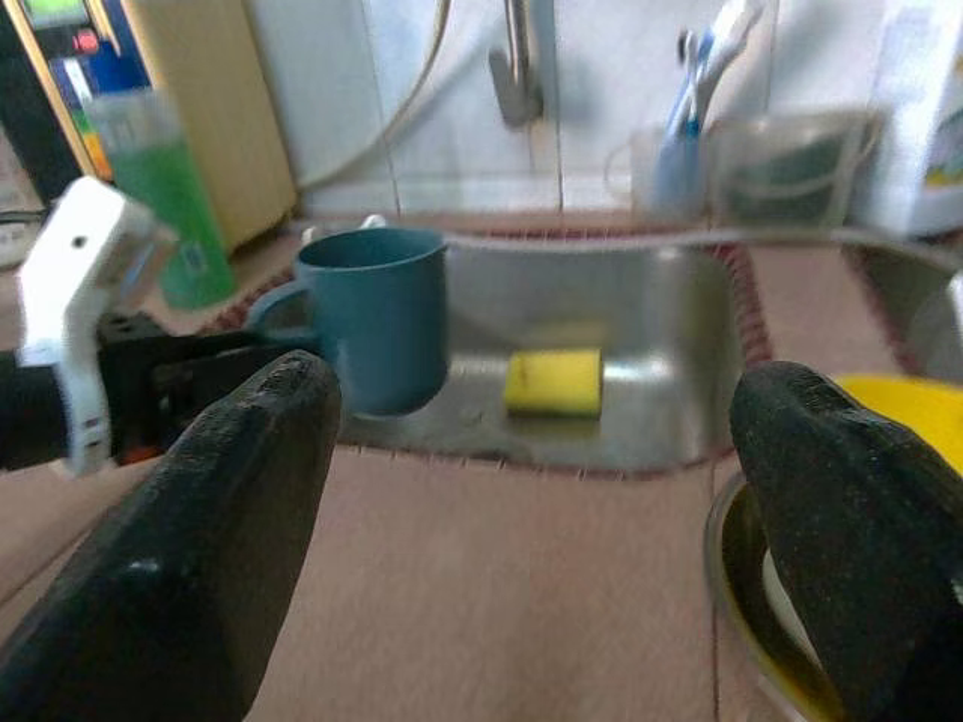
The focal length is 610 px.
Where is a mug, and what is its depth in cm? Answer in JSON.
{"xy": [366, 289], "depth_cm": 31.2}
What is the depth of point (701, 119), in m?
0.523
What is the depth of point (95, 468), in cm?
24.1
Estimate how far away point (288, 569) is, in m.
0.078
